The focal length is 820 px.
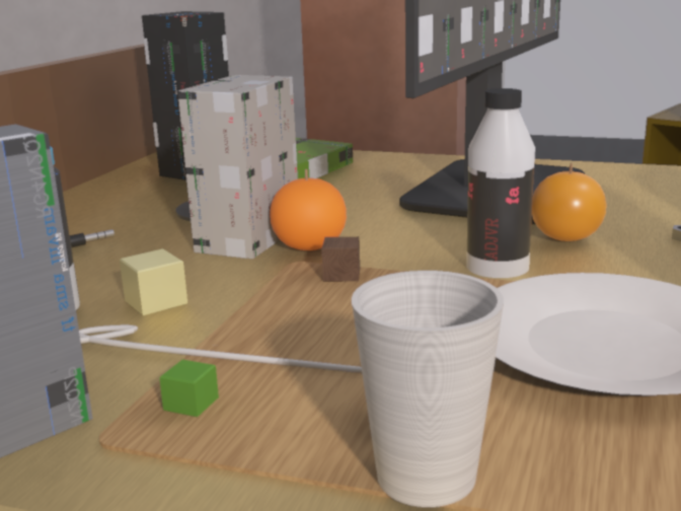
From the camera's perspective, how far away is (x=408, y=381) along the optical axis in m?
0.380

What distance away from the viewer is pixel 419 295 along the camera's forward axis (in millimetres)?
435

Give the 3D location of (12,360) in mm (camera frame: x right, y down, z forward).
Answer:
(-182, 58, 465)

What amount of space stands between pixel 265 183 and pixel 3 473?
383mm

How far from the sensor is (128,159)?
3.733 ft

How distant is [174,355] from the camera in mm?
587

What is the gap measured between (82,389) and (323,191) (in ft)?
1.064

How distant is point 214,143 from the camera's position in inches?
29.15

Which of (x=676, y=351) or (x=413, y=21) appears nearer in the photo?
(x=676, y=351)

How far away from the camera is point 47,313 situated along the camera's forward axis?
47.2 cm

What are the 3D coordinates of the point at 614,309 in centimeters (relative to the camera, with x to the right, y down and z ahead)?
(20.8, 4.1, 61.5)

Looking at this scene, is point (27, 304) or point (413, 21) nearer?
point (27, 304)

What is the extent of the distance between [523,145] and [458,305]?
0.281 meters

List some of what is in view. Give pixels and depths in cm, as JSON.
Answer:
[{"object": "block", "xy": [188, 387], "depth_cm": 49.4}, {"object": "plate", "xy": [623, 335], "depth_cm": 57.5}, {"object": "bottle", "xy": [500, 190], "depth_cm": 67.6}]

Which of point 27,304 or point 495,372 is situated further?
point 495,372

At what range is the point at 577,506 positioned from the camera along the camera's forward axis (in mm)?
406

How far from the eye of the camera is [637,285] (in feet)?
2.068

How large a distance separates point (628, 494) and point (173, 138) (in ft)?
2.503
